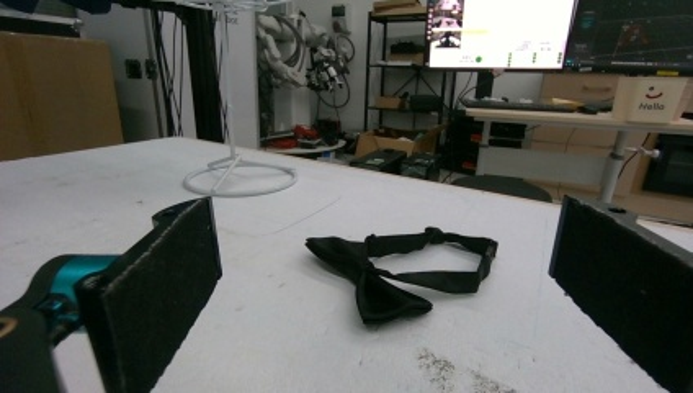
1. Give me the depth of the surface at (404, 121). Use a full sentence.
The z-distance from the camera to the surface at (404, 121) is 3.36m.
2. Give me the depth of the surface at (677, 195). Use a full sentence.
The z-distance from the camera to the surface at (677, 195) is 1.99m.
3. Give me the depth of the surface at (273, 54). Use a full sentence.
The z-distance from the camera to the surface at (273, 54) is 2.76m.
4. Give me the depth of the surface at (603, 172). Use a full sentence.
The z-distance from the camera to the surface at (603, 172) is 1.62m.
